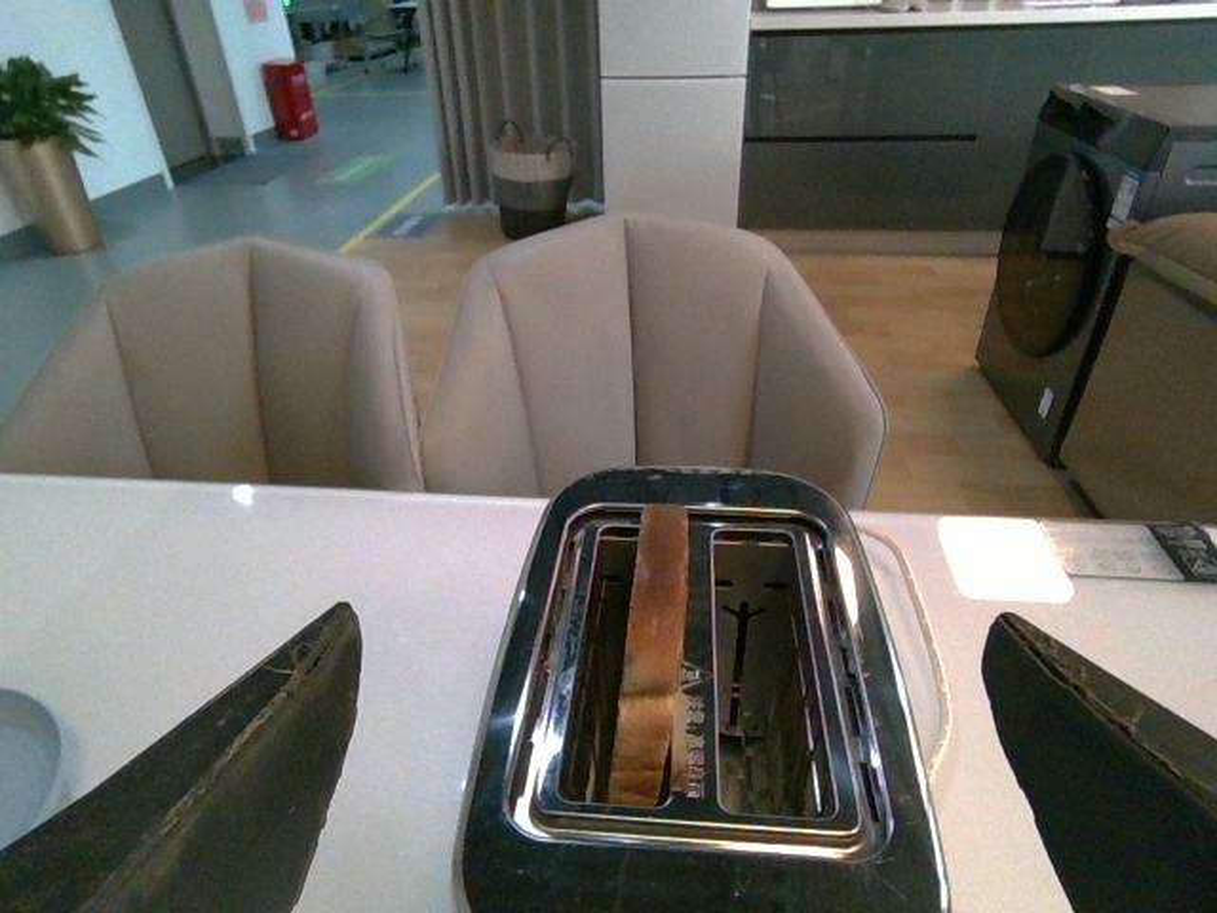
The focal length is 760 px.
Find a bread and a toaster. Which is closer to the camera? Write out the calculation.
Bread: pixel (662, 649), depth ≈ 24.9 cm
Toaster: pixel (698, 837), depth ≈ 22.4 cm
Depths: 22.4 < 24.9
Closer to the camera: toaster
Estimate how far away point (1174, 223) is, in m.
1.550
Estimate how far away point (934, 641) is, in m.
0.533
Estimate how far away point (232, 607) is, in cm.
59.2
